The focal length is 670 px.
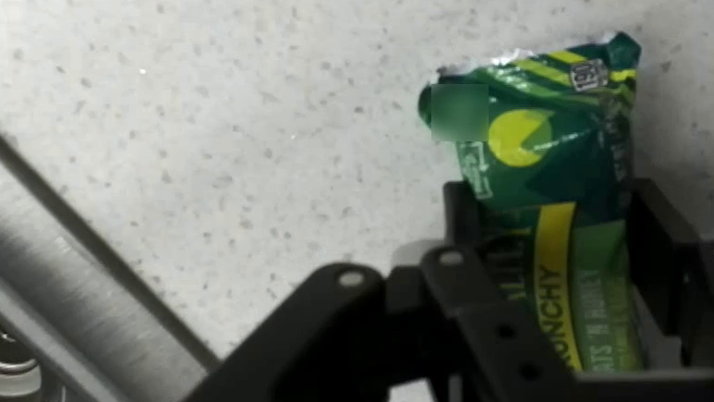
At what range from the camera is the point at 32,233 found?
0.210 meters

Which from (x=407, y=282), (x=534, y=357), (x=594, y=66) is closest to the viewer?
(x=534, y=357)

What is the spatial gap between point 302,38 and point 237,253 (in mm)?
67

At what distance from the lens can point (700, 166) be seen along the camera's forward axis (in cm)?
17.5

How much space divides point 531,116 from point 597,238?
3.3 cm

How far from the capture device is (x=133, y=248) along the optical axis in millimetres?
207

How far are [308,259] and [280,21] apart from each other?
6.9 cm

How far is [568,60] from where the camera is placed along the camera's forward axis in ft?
0.499

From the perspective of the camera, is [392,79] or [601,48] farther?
[392,79]

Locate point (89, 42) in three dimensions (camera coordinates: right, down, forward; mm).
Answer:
(-70, -42, 184)

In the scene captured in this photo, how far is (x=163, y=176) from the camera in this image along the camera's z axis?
0.197m

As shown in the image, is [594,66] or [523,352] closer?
[523,352]

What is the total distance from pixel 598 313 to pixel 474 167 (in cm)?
4.7

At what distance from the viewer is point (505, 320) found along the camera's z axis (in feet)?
0.327

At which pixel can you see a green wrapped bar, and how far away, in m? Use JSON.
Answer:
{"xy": [542, 149], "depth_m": 0.154}

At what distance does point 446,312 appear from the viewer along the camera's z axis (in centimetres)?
10.8

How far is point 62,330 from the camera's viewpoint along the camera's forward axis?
0.732 ft

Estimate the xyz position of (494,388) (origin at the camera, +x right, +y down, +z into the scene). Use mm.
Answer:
(17, 23, 85)
